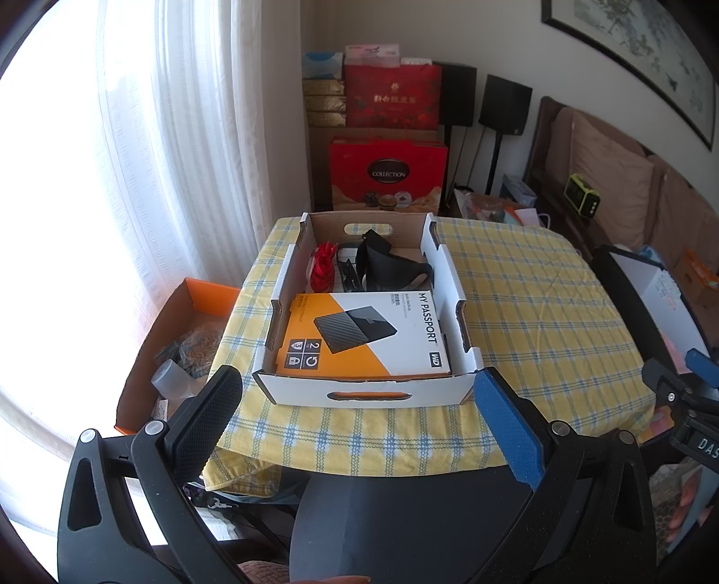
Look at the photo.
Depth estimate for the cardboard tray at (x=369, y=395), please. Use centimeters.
21.6 centimeters from the camera.

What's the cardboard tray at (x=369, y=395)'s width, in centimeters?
Maybe 18.4 centimeters.

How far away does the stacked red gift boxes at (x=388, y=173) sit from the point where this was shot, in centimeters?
Looks like 71.9 centimeters.

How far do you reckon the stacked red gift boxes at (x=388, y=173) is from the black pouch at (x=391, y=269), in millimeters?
Roughly 501 millimeters in a straight line.

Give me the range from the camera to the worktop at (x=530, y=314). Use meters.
Around 0.316 meters.

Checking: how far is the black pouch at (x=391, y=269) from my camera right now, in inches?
About 12.6 inches.

